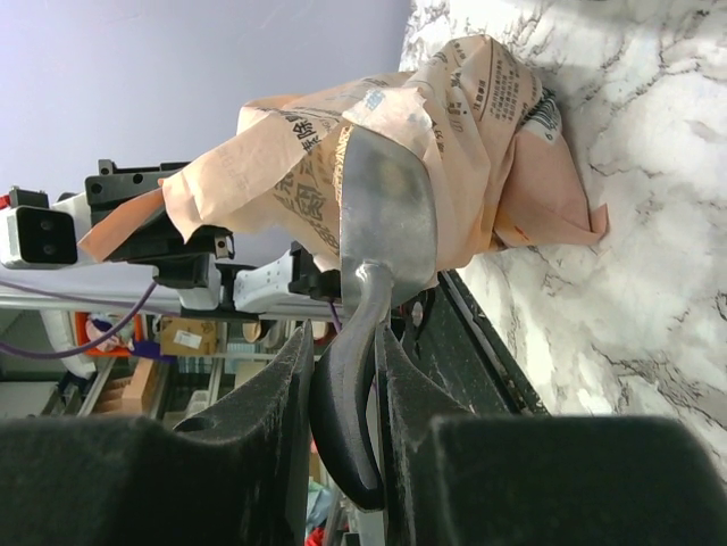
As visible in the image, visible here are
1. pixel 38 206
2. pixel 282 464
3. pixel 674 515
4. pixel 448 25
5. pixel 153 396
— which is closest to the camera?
pixel 674 515

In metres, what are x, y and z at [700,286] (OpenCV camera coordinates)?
(0.146, 0.005, 0.193)

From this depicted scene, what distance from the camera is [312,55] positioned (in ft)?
2.287

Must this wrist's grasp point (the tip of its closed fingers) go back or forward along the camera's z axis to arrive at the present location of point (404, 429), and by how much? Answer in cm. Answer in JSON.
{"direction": "back", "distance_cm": 8.3}

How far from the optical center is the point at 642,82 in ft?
0.756

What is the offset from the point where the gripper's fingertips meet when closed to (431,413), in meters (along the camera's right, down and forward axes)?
(0.017, 0.004, -0.072)

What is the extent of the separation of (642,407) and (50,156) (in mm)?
853

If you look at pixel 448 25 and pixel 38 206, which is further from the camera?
pixel 448 25

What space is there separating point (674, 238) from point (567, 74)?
142 millimetres

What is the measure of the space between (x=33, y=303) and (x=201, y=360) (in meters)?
2.005

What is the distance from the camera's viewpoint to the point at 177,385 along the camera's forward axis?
2710 mm

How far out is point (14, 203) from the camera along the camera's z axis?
31.2 centimetres

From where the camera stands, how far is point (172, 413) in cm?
258.0

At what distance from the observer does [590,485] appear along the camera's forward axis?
31 mm

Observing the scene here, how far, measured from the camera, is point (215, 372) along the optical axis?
2.725 metres

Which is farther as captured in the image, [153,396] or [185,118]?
[153,396]

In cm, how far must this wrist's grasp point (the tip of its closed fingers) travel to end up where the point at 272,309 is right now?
61.4

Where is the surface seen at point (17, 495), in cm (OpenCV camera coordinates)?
(-2.4, 1.5, 3.1)

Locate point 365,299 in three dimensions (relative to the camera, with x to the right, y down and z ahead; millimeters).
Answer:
(0, 8, 155)

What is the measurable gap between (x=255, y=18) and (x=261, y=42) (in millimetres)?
33

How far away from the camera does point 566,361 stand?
0.908 ft

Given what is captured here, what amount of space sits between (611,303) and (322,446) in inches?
7.75

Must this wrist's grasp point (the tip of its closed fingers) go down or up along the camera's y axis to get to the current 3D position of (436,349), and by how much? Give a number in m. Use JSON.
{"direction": "down", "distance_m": 0.061}

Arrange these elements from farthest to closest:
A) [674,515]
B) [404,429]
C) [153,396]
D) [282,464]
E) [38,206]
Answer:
1. [153,396]
2. [38,206]
3. [282,464]
4. [404,429]
5. [674,515]

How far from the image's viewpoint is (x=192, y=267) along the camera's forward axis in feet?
1.532

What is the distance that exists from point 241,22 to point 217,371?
239.1 centimetres
